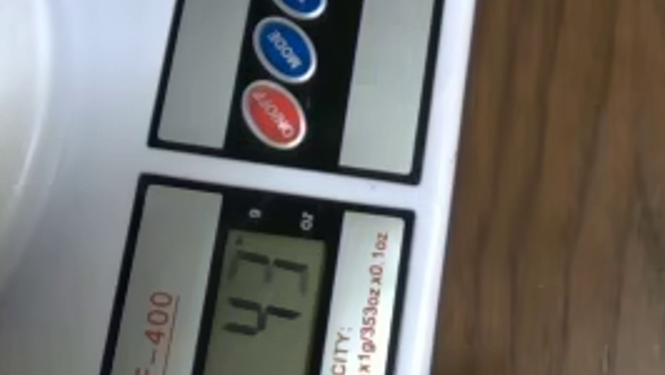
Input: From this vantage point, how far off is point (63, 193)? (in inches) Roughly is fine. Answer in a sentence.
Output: Point (63, 193) sits 7 inches from the camera.
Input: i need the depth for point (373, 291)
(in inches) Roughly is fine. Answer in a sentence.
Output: Point (373, 291) has a depth from the camera of 6 inches.
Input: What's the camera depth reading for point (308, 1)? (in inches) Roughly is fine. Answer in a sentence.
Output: Point (308, 1) has a depth from the camera of 7 inches.
